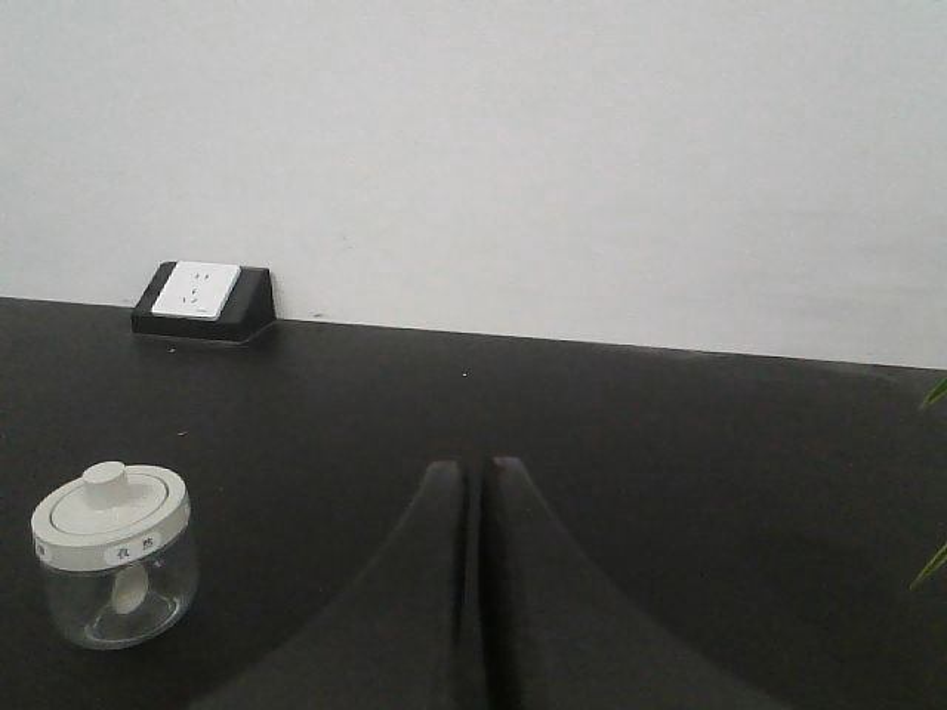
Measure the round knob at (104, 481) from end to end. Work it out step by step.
Actual size ≈ 2.6 cm
Edges: (100, 463), (110, 506)
Size in pixels = √((110 - 100)² + (506 - 463)²) = 44 px
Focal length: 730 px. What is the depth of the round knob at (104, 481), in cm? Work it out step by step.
Depth = focal length · actual size / size in pixels = 730 · 2.6 / 44 = 43.1 cm
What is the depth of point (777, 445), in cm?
65.1
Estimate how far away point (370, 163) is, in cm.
85.7
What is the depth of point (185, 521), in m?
0.42
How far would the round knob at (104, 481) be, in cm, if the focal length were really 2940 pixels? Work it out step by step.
Depth = focal length · actual size / size in pixels = 2940 · 2.6 / 44 = 173.7 cm
